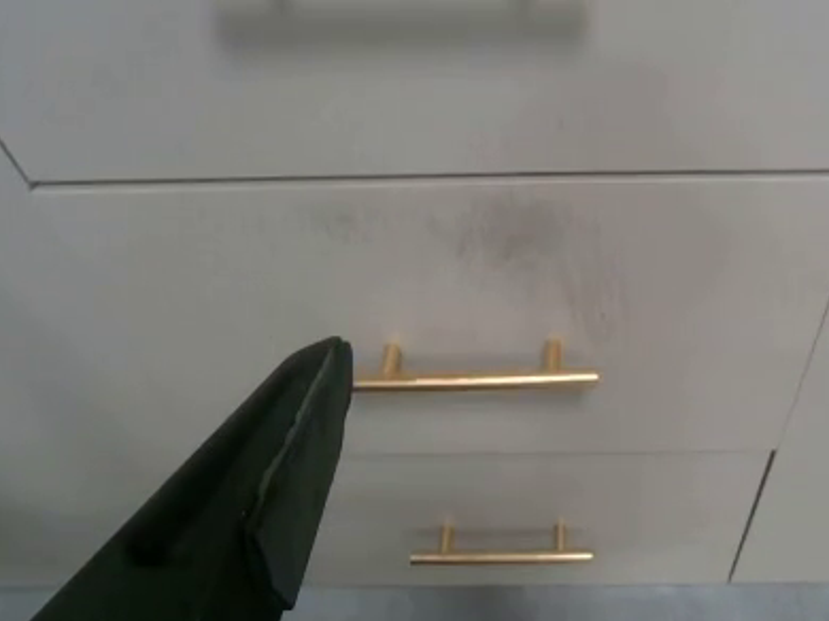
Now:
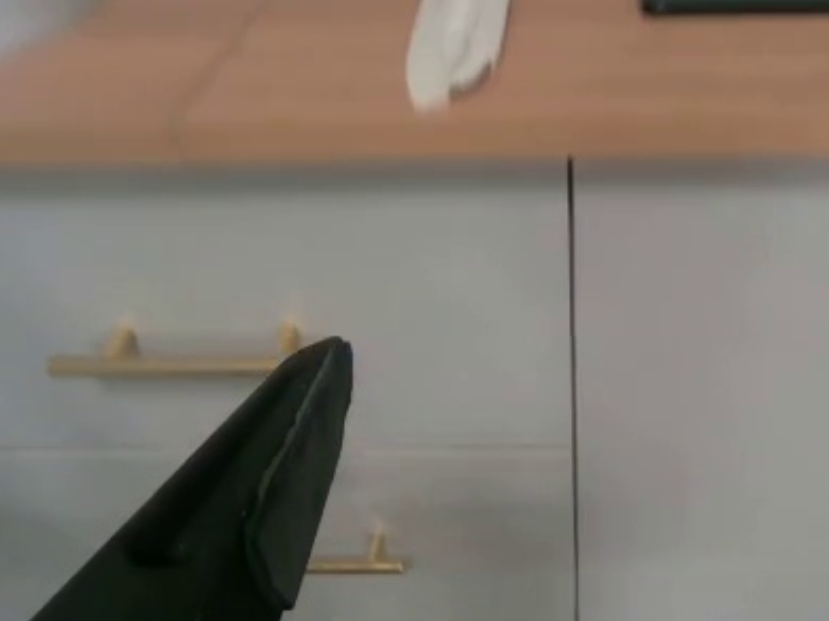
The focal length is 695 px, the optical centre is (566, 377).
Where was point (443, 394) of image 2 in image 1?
[698, 112]
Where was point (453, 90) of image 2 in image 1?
out of view
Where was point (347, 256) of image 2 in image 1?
out of view
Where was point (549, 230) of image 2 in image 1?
out of view
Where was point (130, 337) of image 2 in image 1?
out of view
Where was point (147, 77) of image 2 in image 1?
out of view
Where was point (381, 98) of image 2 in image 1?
out of view
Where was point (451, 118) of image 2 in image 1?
out of view
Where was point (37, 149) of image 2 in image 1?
out of view
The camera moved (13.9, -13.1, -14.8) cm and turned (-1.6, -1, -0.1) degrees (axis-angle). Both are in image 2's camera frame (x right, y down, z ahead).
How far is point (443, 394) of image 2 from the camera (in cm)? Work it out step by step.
In image 1: (698, 112)
Lens distortion: small
Corrected for the turn = (698, 112) rotated by (1.6, 1, 0.1) degrees = (713, 89)
Parallax in y = 89 - 394 = -305 px
Pixels from centre = 89 - 377 = -288 px
Depth = (focal length × move down - pixels from centre × move ahead) / parallax = (695 × (-13.1) - (-288) × (-14.8)) / (-305) = (-9104.5 - 4262.4) / (-305) = -13366.9 / (-305) = 43.8 cm
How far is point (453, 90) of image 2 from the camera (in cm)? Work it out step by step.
In image 1: out of view, so can't triangulate
Depth by eye ≈ 26.6 cm
